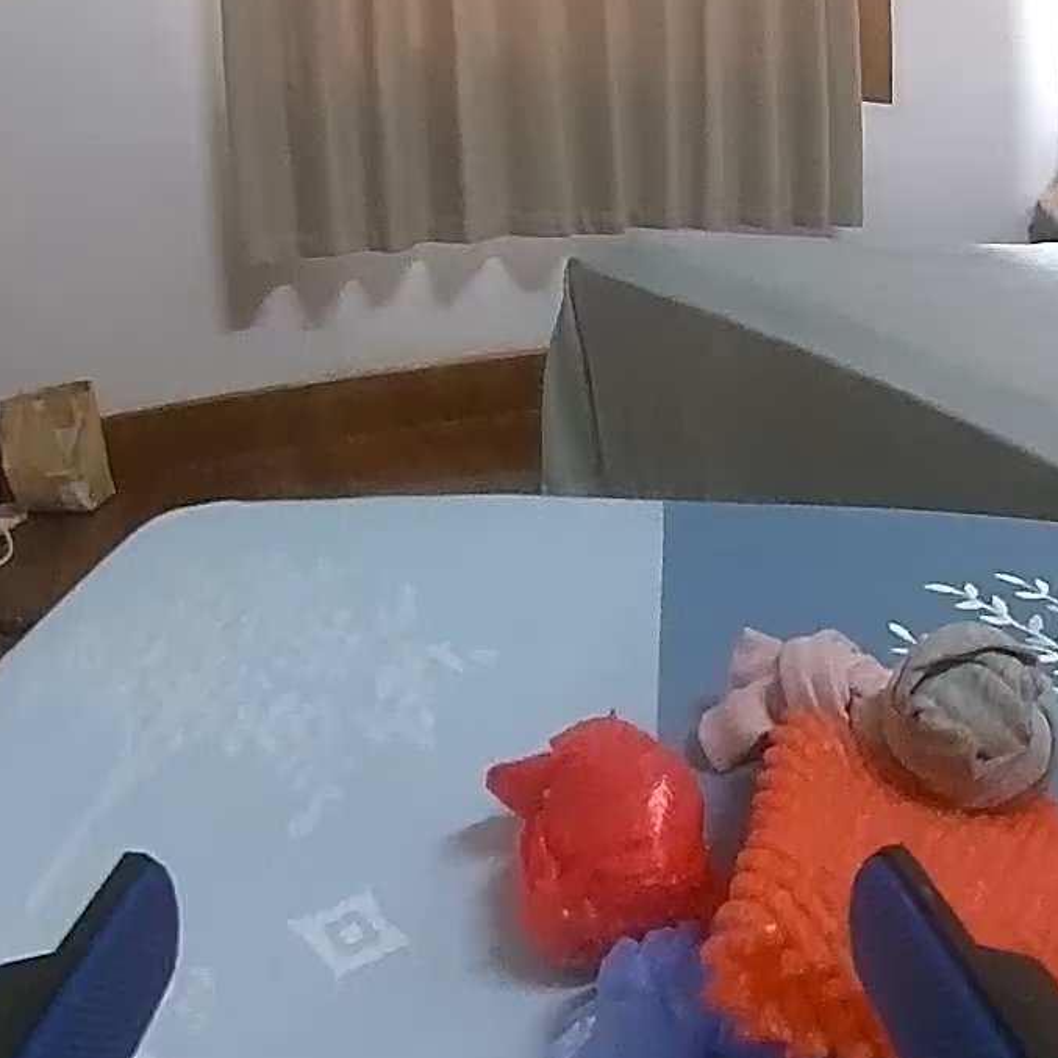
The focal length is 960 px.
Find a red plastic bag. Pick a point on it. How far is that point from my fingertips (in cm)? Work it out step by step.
Where the fingertips would meet: at (509, 847), depth ~ 13.1 cm
Red plastic bag: at (611, 804), depth ~ 21.6 cm
Ahead = object depth - fingertip depth = 21.6 - 13.1 = 8.5 cm
Right of the fingertips ~ 2.3 cm
Down from the fingertips ~ 1.3 cm
Total distance = sqrt(ahead**2 + right**2 + down**2) = sqrt(8.5**2 + 2.3**2 + 1.3**2) = 8.9 cm
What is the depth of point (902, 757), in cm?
24.3
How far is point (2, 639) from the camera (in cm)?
140.9
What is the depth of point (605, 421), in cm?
160.6
